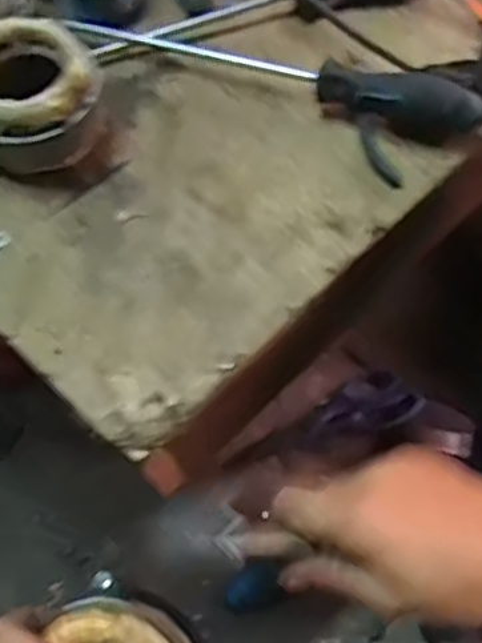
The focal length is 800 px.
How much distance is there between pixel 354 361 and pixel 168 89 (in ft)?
1.201

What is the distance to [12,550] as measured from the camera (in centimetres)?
77.3

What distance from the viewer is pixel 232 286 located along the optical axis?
50.6cm

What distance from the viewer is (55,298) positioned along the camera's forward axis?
1.672 ft

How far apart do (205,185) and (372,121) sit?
121mm

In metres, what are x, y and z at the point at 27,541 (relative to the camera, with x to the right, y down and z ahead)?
(-0.207, 0.214, 0.777)

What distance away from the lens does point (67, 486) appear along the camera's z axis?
0.792 metres

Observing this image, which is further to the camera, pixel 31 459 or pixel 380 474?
pixel 31 459

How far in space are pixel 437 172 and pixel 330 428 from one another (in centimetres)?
33.2

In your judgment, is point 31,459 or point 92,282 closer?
point 92,282

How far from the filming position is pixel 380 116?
54.5 centimetres

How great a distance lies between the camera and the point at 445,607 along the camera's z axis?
33.7 cm

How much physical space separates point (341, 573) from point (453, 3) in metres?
0.418

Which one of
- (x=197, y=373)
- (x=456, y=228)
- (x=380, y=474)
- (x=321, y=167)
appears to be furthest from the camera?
(x=456, y=228)

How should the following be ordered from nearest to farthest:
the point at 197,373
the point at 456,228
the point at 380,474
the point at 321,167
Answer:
the point at 380,474 → the point at 197,373 → the point at 321,167 → the point at 456,228

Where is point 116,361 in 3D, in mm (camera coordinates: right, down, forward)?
(-75, 25, 491)

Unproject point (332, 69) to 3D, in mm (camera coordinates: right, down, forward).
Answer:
(61, -167, 544)

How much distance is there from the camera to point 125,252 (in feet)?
1.710

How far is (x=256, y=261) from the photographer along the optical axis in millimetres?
517

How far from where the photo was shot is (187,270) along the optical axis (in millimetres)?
512

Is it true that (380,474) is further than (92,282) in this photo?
No

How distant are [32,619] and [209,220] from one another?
0.898 ft

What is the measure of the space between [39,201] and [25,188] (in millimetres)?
14
